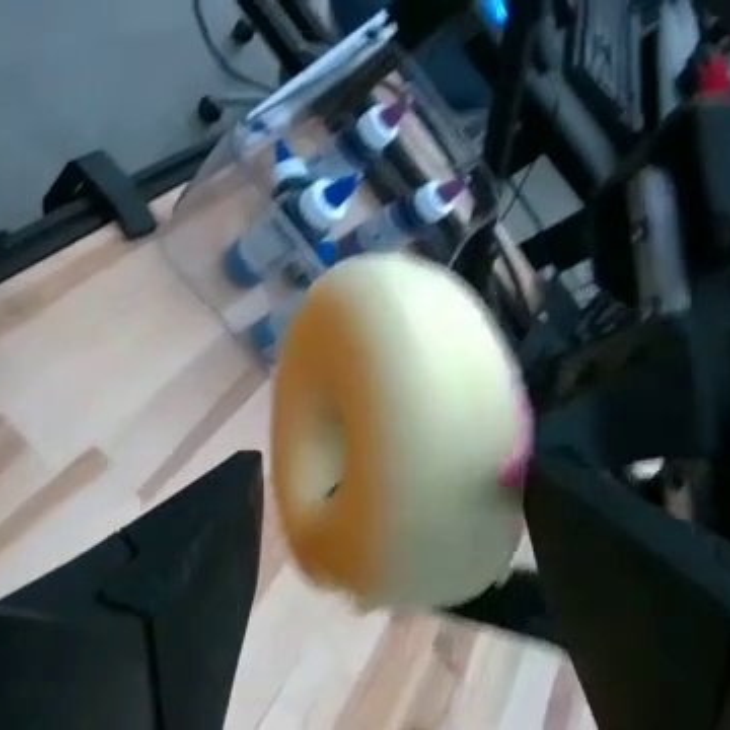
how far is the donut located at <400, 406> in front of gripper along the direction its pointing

0.006 m.

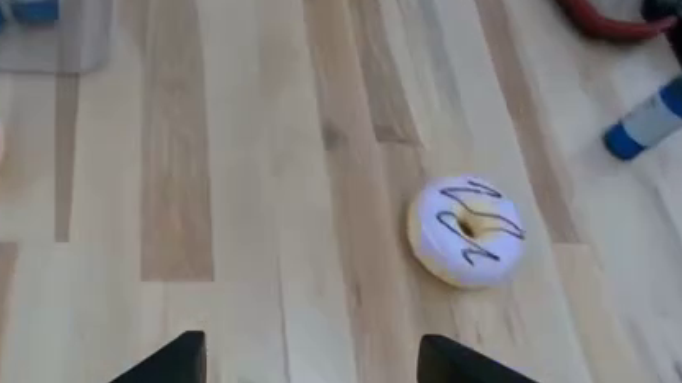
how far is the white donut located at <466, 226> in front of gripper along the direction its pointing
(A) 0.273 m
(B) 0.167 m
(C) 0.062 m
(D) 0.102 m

A

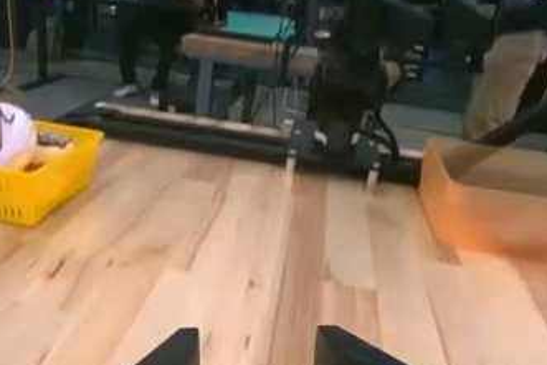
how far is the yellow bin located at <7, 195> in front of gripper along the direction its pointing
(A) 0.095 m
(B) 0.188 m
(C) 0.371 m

C

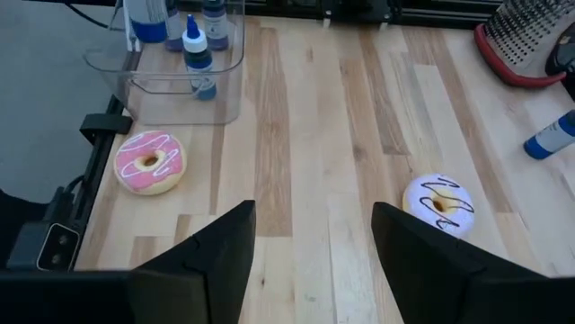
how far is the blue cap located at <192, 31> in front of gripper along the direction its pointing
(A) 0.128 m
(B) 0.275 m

B

